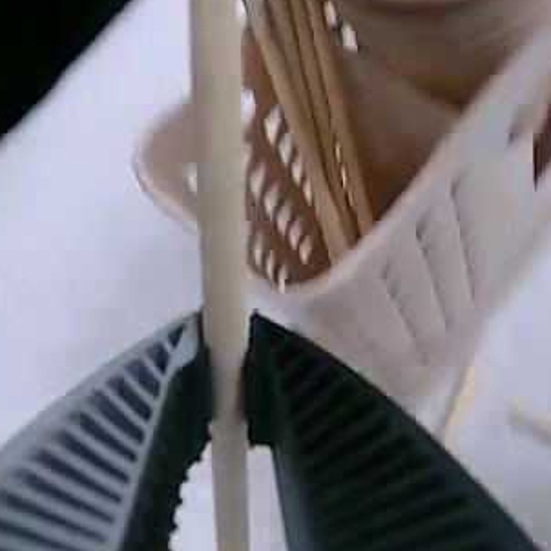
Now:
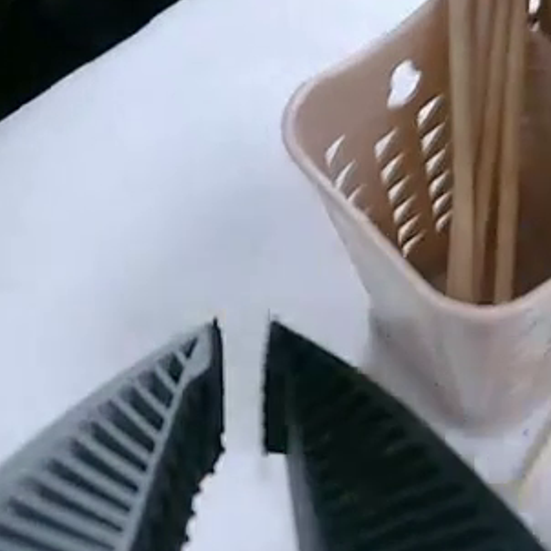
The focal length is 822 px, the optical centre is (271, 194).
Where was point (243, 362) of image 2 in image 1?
hidden
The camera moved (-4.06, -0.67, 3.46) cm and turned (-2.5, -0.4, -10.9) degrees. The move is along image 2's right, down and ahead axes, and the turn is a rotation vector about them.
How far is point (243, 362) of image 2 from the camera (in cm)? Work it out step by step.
In image 1: hidden, so can't triangulate
Depth ~ 33.7 cm
